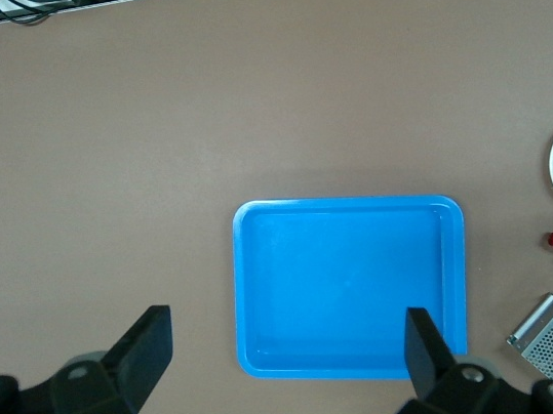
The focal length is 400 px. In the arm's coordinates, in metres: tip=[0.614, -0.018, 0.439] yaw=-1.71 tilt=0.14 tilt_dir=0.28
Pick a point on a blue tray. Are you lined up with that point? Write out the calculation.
Blue tray: pixel (331, 272)
Going straight down, the gripper lands at: (324, 232)
Gap right in the image ≈ 0.010 m
Gap up in the image ≈ -0.060 m
Image right, in the arm's axes = (cos(yaw), sin(yaw)) = (cos(-1.71), sin(-1.71)) = (-0.139, -0.990)
Image up, in the arm's axes = (-sin(yaw), cos(yaw)) = (0.990, -0.139)
Move = gap right × image right + gap up × image up = 0.010 × (-0.139, -0.990) + (-0.060) × (0.990, -0.139) = (-0.061, -0.002) m
Target = tip + move = (0.614, -0.018) + (-0.061, -0.002) = (0.553, -0.020) m
Length of the move = √((-0.061)² + (-0.002)²) = 0.061 m
Lined up (within 0.02 m)? 0.061 ≥ 0.02, so no
